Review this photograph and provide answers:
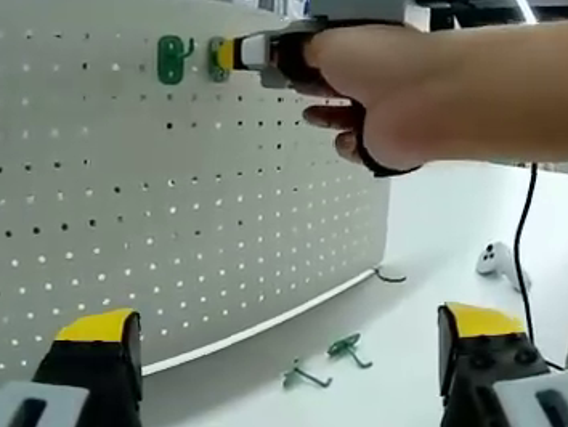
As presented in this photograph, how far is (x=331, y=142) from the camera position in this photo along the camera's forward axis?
42.3 cm

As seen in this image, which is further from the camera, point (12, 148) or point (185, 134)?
point (185, 134)

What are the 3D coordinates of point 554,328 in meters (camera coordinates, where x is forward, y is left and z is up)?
(0.348, -0.375, -0.184)

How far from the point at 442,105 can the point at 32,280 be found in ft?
1.041

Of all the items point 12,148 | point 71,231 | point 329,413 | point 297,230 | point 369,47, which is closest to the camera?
point 369,47

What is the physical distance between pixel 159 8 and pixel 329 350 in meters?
0.393

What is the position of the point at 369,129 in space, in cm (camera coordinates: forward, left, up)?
(16.7, -4.4, 4.2)

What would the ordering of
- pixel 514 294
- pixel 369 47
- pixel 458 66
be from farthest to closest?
1. pixel 514 294
2. pixel 369 47
3. pixel 458 66

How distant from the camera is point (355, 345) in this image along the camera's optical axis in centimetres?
38.9

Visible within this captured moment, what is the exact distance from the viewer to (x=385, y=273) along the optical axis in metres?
0.568

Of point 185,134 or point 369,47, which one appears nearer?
point 369,47

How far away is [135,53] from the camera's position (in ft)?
0.786

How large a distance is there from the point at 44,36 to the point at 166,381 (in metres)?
0.344

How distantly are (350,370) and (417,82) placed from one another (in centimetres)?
31.8

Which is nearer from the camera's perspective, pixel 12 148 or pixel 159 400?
pixel 12 148

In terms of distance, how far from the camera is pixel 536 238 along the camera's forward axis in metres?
0.649

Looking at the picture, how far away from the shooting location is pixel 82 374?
0.072 metres

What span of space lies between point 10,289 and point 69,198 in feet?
0.337

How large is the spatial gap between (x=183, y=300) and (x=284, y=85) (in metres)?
0.236

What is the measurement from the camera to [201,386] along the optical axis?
0.319m

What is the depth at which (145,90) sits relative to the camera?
10.07 inches

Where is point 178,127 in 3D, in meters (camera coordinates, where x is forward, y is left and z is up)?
(0.286, 0.095, 0.074)

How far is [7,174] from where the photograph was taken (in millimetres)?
197
